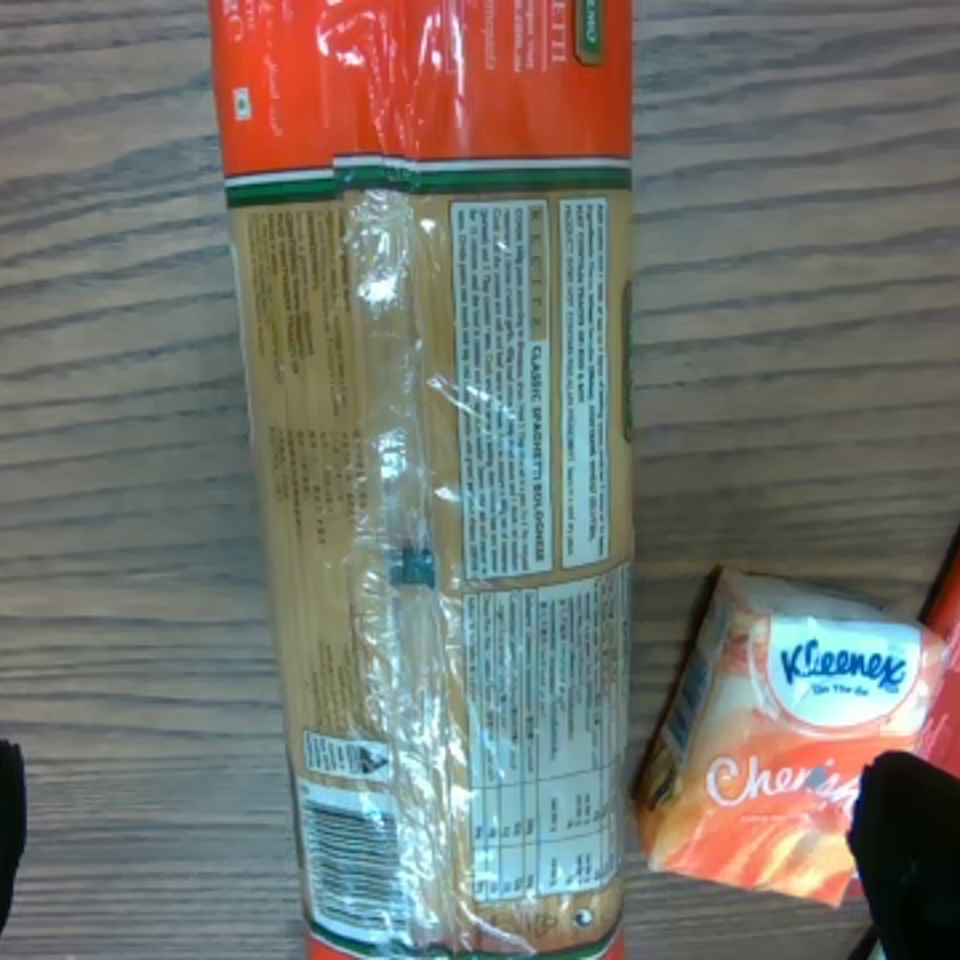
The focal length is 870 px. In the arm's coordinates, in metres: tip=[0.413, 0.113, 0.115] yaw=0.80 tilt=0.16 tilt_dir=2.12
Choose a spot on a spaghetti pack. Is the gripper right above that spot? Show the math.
Spaghetti pack: at (441, 481)
Spot straight below the gripper: (431, 536)
Error right in the picture ≈ 0.002 m
Error up in the picture ≈ 0.012 m
Picture right, in the arm's axes = (cos(yaw), sin(yaw)) = (cos(0.80), sin(0.80)) = (0.697, 0.717)
Picture up, in the arm's axes = (-sin(yaw), cos(yaw)) = (-0.717, 0.697)
Move = error right × picture right + error up × picture up = 0.002 × (0.697, 0.717) + 0.012 × (-0.717, 0.697) = (-0.007, 0.010) m
Target = tip + move = (0.413, 0.113) + (-0.007, 0.010) = (0.406, 0.123) m
Length of the move = √((-0.007)² + 0.010²) = 0.012 m
Lined up (within 0.02 m)? 0.012 < 0.02, so yes
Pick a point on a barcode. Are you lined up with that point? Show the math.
Barcode: at (353, 828)
Spot straight below the gripper: (431, 536)
Error right in the picture ≈ -0.019 m
Error up in the picture ≈ -0.074 m
Picture right, in the arm's axes = (cos(yaw), sin(yaw)) = (cos(0.80), sin(0.80)) = (0.697, 0.717)
Picture up, in the arm's axes = (-sin(yaw), cos(yaw)) = (-0.717, 0.697)
Move = error right × picture right + error up × picture up = -0.019 × (0.697, 0.717) + (-0.074) × (-0.717, 0.697) = (0.040, -0.065) m
Target = tip + move = (0.413, 0.113) + (0.040, -0.065) = (0.453, 0.048) m
Length of the move = √(0.040² + (-0.065)²) = 0.076 m
Lined up (within 0.02 m)? 0.076 ≥ 0.02, so no
